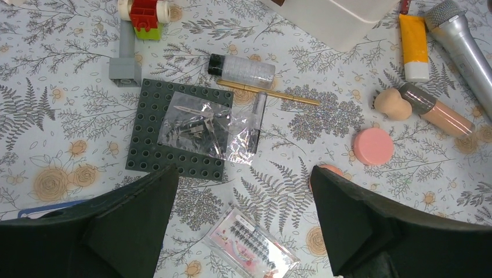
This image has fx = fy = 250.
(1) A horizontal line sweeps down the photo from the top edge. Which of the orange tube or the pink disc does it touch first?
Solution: The orange tube
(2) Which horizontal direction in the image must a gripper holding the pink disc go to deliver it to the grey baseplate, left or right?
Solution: Left
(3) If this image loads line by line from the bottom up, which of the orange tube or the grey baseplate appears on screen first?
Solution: The grey baseplate
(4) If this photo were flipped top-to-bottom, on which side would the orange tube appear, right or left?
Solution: Right
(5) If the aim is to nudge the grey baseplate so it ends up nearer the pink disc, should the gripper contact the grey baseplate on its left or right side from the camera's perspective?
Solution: Left
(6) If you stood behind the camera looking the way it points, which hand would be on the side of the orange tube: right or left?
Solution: Right
